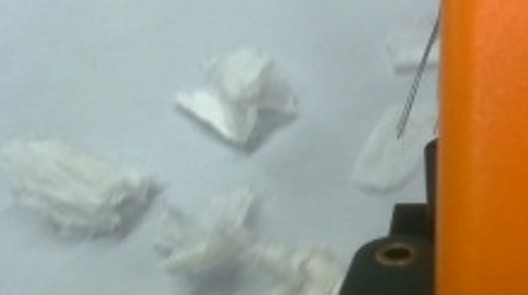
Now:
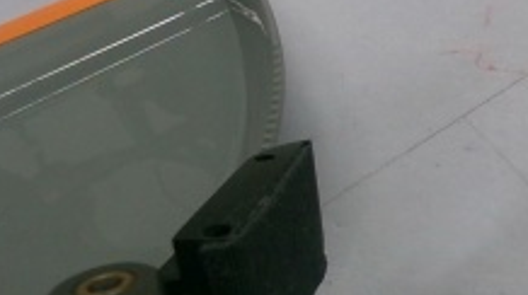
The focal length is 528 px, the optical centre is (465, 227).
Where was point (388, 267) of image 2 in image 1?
out of view
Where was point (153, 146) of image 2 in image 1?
out of view
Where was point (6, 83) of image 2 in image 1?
out of view
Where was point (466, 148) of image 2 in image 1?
out of view
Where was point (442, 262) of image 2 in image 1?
out of view
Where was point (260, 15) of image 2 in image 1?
out of view
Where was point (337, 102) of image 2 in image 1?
out of view
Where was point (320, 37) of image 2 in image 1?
out of view
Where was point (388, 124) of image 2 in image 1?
out of view
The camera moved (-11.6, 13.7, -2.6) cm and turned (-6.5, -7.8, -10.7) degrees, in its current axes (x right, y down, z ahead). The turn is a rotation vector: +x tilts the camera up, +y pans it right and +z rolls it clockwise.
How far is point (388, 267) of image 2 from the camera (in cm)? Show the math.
Same point in image 1: out of view, so can't triangulate
Estimated depth: about 15.3 cm
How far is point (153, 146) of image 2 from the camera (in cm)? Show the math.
Same point in image 1: out of view, so can't triangulate
Estimated depth: about 16.5 cm
